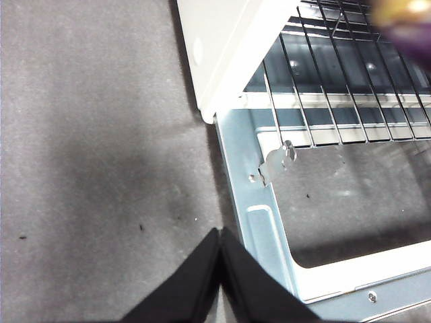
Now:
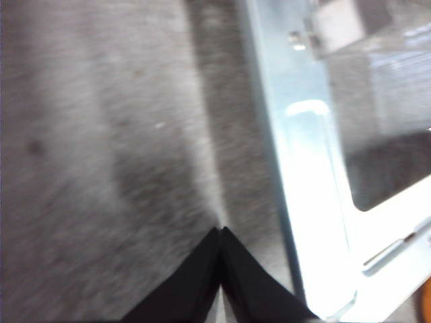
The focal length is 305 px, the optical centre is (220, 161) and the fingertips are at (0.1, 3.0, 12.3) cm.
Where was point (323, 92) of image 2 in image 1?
[268, 201]
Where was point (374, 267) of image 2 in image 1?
[314, 303]
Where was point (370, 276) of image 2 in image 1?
[311, 307]
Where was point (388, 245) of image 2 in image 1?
[329, 293]
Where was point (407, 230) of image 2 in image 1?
[345, 287]
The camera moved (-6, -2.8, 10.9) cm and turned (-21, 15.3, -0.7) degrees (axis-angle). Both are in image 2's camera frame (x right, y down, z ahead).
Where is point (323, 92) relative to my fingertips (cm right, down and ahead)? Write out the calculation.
Same point in image 1: (268, 201)
Lens distortion: small
With the camera's turn undone = (268, 201) rotated by (21, -15.3, 0.7) degrees = (185, 87)
Parallax in x = 185 - 323 = -138 px
Pixels from centre = 185 - 220 = -35 px
Depth = (focal length * move right - pixels from centre * move ahead) / parallax = (305 * (-6) - (-35) * 10.9) / (-138) = (-1830 - (-381.5)) / (-138) = -1448.5 / (-138) = 10.5 cm
Right of the camera = (x - centre x) * depth / focal length = (323 - 220) * 10.5 / 305 = 3.5 cm
Down from the camera = (y - centre y) * depth / focal length = (92 - 161) * 10.5 / 305 = -2.4 cm
From the fingertips = (right, down, depth) - fingertips = (3.5, -2.4, 10.5) - (0.1, 3.0, 12.3) = (3.4, -5.4, -1.8) cm
If I closed now, would that point be between the fingertips? no
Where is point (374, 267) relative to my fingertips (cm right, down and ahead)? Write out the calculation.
Same point in image 1: (314, 303)
Lens distortion: small
With the camera's turn undone = (314, 303) rotated by (21, -15.3, 0.7) degrees = (224, 179)
Parallax in x = 224 - 374 = -150 px
Pixels from centre = 224 - 220 = 4 px
Depth = (focal length * move right - pixels from centre * move ahead) / parallax = (305 * (-6) - 4 * 10.9) / (-150) = (-1830 - 43.6) / (-150) = -1873.6 / (-150) = 12.5 cm
Right of the camera = (x - centre x) * depth / focal length = (374 - 220) * 12.5 / 305 = 6.3 cm
Down from the camera = (y - centre y) * depth / focal length = (267 - 161) * 12.5 / 305 = 4.3 cm
From the fingertips = (right, down, depth) - fingertips = (6.3, 4.3, 12.5) - (0.1, 3.0, 12.3) = (6.2, 1.3, 0.2) cm
If I closed now, would that point be between the fingertips? no
